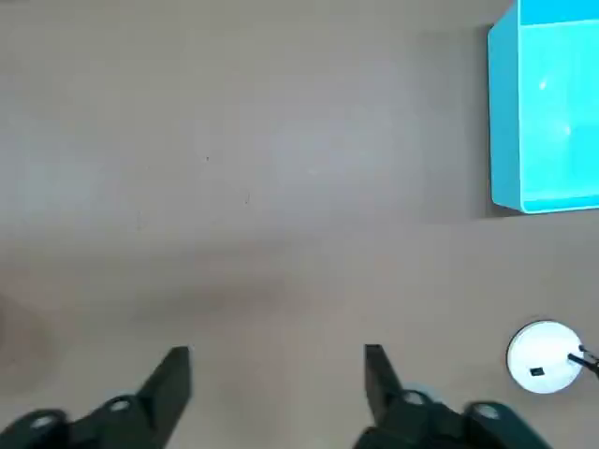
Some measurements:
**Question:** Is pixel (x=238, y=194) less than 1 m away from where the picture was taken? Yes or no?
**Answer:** Yes.

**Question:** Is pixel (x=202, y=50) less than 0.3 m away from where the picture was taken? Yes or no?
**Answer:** No.

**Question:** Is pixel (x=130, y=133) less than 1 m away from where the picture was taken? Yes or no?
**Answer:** Yes.

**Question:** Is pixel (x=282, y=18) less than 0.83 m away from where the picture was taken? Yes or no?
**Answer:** Yes.

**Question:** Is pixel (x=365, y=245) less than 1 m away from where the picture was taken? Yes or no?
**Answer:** Yes.

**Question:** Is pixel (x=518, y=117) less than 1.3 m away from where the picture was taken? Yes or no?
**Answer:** Yes.

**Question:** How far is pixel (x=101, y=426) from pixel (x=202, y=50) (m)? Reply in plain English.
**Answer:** The segment joining pixel (x=101, y=426) and pixel (x=202, y=50) has a length of 0.635 m.

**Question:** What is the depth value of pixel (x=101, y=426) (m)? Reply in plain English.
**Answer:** The distance between the lens and pixel (x=101, y=426) is 0.092 m.

